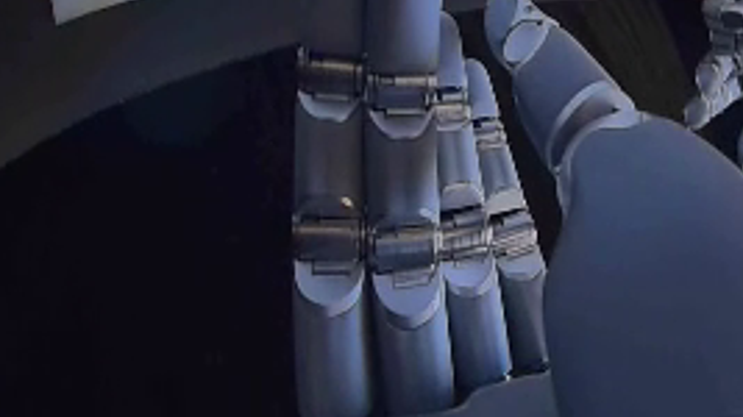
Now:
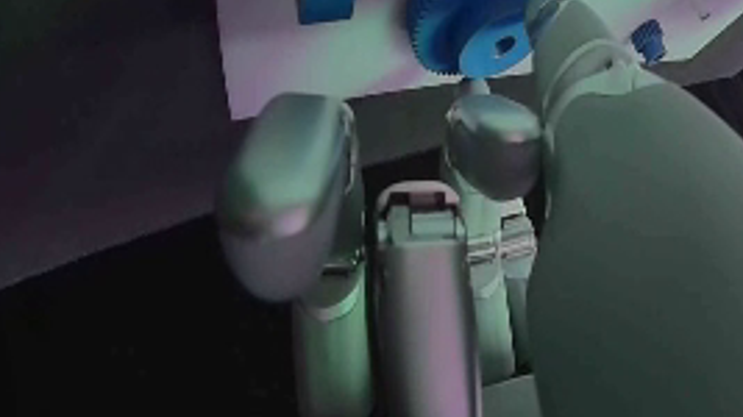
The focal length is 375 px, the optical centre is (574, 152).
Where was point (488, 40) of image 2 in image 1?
out of view
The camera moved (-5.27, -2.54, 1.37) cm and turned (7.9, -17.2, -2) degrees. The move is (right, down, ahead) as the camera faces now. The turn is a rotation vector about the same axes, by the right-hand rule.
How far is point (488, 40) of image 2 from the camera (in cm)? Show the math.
Same point in image 1: out of view, so can't triangulate
Depth ≈ 12.3 cm
